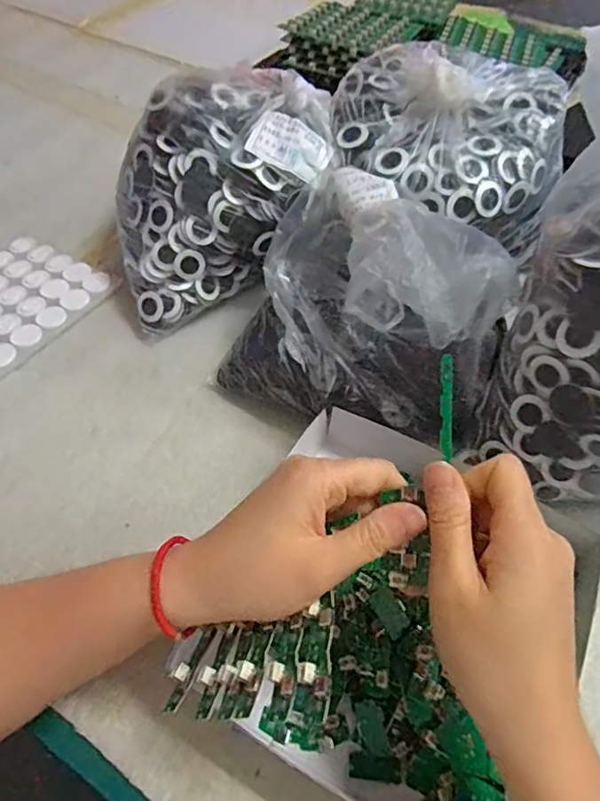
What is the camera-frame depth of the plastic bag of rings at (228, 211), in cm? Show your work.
Edge pixels: (295, 72), (144, 334)
Actual size across the view ≈ 27.4 cm
Size in pixels = √((295 − 144)² + (334 − 72)²) = 302 px
Focal length ≈ 560 px
Depth = focal length × actual size ÷ size in pixels = 560 × 27.4 ÷ 302 = 50.8 cm
